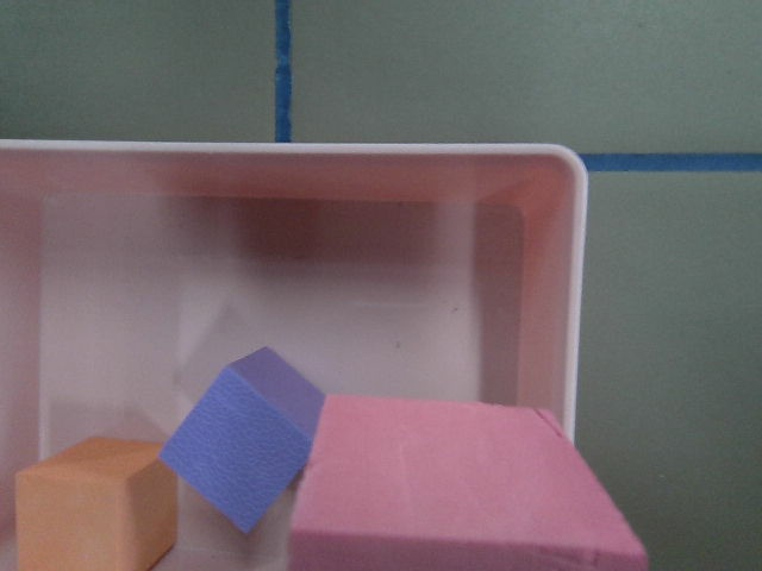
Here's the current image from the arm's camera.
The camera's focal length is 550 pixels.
### Am I right that the purple block at 242,445 is wider than 0.1 metres?
nope

### How far does the camera sit from the purple block at 242,445? (in m)
around 0.273 metres

